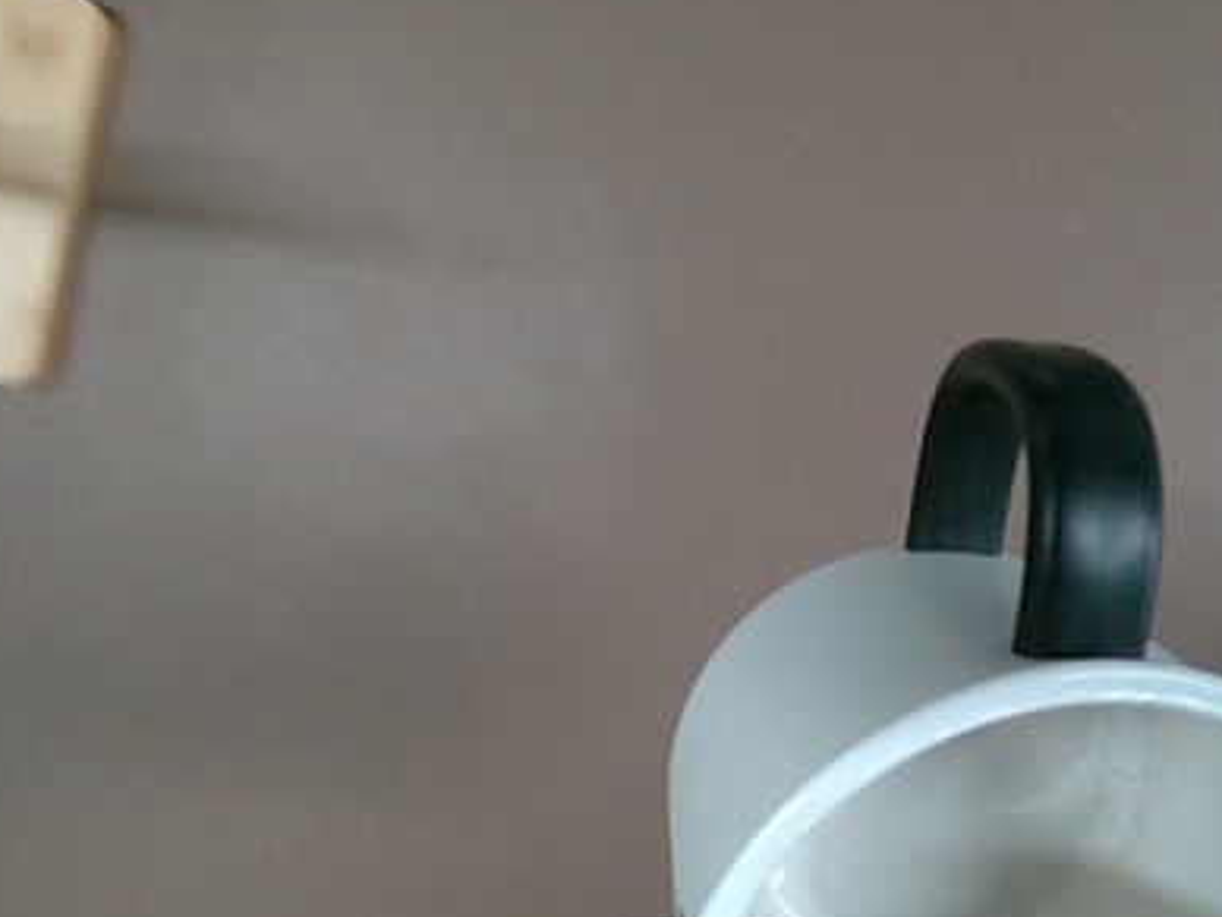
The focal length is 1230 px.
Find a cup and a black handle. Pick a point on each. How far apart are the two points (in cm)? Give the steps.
Cup: pixel (1075, 912), depth ≈ 21.6 cm
Black handle: pixel (1037, 483), depth ≈ 13.5 cm
Gap across the image ≈ 7.4 cm
Depth gap = 21.6 - 13.5 = 8.1 cm
Distance = sqrt(gap across the image^2 + depth gap^2) = sqrt(7.4^2 + 8.1^2) = 11.0 cm
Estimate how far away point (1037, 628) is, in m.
0.14
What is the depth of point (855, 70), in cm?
48.4
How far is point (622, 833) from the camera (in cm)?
51.9
